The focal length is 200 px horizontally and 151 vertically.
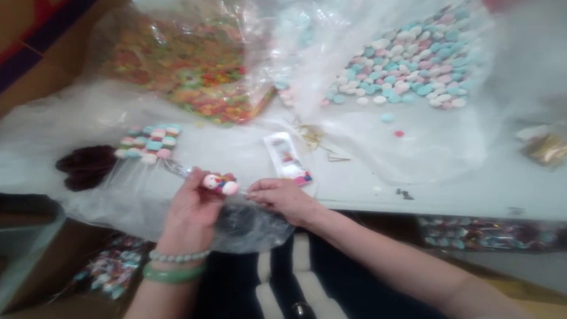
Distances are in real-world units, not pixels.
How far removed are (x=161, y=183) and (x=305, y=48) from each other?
0.51 m

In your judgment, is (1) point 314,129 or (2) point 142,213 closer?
(2) point 142,213

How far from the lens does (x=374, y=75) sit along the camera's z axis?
48.4 centimetres

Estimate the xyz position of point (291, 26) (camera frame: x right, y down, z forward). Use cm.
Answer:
(1.8, -40.2, 40.4)

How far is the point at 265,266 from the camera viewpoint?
1.051 feet

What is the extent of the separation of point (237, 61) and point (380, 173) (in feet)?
1.68

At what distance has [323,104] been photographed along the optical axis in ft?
1.50

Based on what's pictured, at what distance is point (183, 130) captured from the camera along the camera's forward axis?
1.511 feet

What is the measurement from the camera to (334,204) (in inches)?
15.71

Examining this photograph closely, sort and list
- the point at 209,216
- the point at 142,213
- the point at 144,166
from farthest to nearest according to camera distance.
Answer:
the point at 144,166 > the point at 142,213 > the point at 209,216

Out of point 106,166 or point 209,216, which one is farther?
point 106,166

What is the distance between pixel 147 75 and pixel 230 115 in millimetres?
293

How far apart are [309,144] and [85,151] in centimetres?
49.4

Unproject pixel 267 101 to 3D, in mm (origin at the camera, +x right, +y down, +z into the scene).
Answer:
(-40, -190, 468)

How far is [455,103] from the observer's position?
45.2 cm

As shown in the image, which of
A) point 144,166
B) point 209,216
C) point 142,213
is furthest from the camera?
point 144,166

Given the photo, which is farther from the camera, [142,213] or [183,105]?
[183,105]

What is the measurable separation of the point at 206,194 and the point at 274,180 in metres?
0.12

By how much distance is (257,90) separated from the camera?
0.42 m

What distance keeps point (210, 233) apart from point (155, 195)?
0.600 ft

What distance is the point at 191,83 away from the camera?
499mm

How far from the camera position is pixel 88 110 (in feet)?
1.28

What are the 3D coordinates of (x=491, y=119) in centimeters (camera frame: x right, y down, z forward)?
(44.4, -11.5, 42.1)
